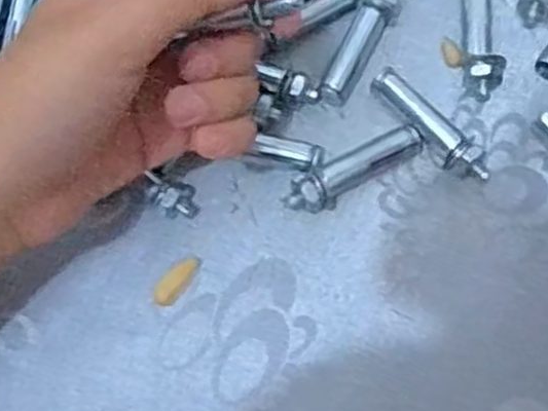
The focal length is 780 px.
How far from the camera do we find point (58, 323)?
0.28 meters

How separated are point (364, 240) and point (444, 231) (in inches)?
1.19

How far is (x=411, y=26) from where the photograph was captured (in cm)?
31.8

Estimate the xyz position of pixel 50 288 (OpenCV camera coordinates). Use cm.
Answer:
(-8.3, 3.1, 28.8)

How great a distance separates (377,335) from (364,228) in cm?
3.9

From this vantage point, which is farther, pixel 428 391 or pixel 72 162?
pixel 428 391

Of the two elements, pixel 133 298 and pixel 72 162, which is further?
pixel 133 298

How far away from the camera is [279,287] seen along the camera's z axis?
0.29 m

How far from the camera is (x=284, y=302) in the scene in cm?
28.6

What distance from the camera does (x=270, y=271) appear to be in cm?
28.9

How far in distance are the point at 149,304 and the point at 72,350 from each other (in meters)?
0.03

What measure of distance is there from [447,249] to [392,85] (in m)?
0.07

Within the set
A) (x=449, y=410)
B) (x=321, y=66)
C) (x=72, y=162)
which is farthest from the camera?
(x=321, y=66)

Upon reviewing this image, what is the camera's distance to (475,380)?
0.28m

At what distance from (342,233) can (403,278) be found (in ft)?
0.09

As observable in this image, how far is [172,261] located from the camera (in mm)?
289

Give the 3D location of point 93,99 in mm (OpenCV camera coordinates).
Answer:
(-47, -28, 201)

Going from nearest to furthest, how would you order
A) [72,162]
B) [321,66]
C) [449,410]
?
[72,162], [449,410], [321,66]

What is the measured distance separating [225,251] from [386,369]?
0.233ft

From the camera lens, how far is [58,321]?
0.934 feet

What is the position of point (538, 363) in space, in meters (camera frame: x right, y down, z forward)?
(0.092, 0.055, 0.279)

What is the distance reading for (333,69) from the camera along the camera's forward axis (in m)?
0.31
